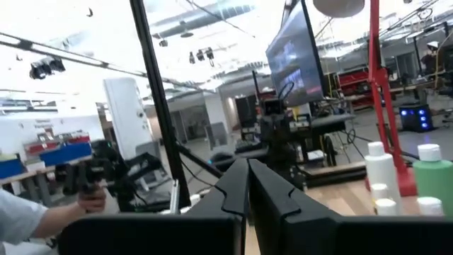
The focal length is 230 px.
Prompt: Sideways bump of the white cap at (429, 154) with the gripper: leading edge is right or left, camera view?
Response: right

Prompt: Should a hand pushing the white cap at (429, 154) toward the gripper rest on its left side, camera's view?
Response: no

